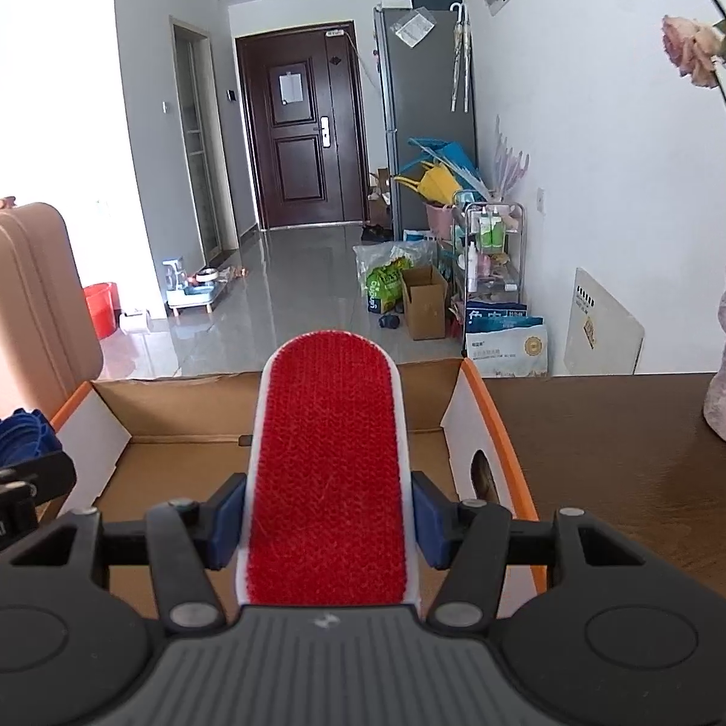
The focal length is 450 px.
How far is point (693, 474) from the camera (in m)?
0.276
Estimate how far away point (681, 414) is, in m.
0.340
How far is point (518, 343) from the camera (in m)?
1.455
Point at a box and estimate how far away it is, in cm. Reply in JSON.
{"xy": [425, 288], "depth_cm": 199.3}
